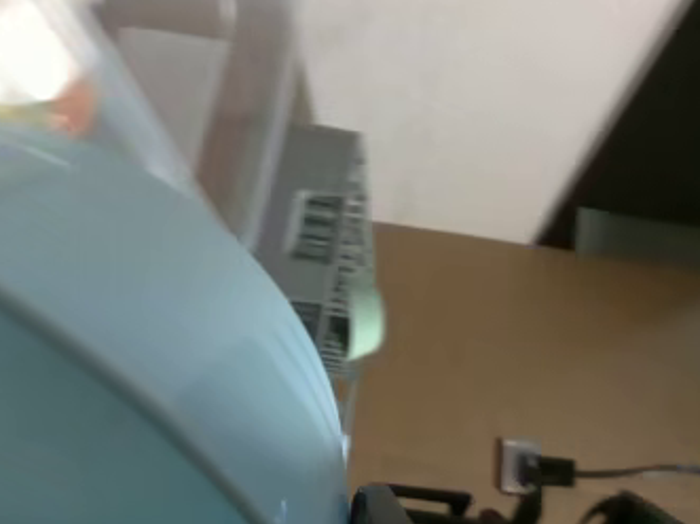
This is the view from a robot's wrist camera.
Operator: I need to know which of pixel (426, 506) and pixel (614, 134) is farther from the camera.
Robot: That would be pixel (614, 134).
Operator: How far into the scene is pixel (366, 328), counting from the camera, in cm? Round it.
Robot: Close to 86 cm.
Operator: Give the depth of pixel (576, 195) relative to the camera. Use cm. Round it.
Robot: Pixel (576, 195) sits about 104 cm away.
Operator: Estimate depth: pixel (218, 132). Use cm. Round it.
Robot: The camera is 31 cm from pixel (218, 132).
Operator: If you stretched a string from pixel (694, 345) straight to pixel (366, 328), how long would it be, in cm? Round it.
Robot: Close to 64 cm.
